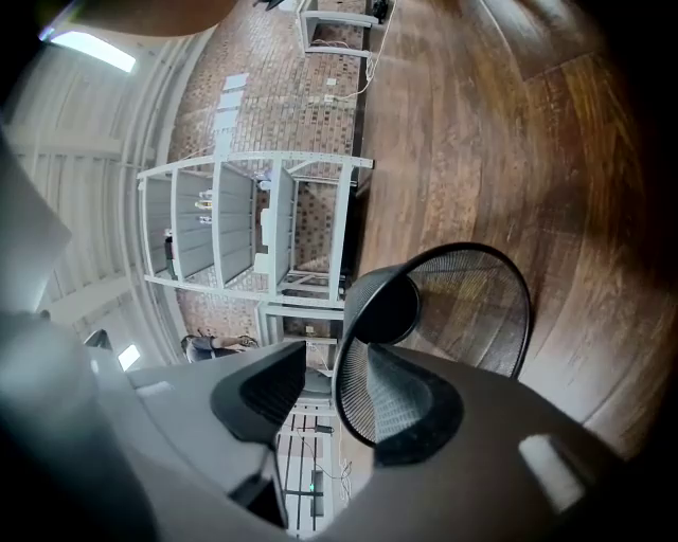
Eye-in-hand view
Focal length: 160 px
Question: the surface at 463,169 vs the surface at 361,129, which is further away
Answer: the surface at 361,129

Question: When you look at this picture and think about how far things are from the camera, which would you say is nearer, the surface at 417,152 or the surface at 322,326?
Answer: the surface at 417,152

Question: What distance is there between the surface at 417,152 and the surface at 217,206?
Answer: 113.0 centimeters

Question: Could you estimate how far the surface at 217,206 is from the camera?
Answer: 86.1 centimeters

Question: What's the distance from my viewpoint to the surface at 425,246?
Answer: 36.8 centimeters

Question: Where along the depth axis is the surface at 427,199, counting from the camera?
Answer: 36.0 centimeters

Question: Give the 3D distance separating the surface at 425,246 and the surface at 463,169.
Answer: 19.3 centimeters

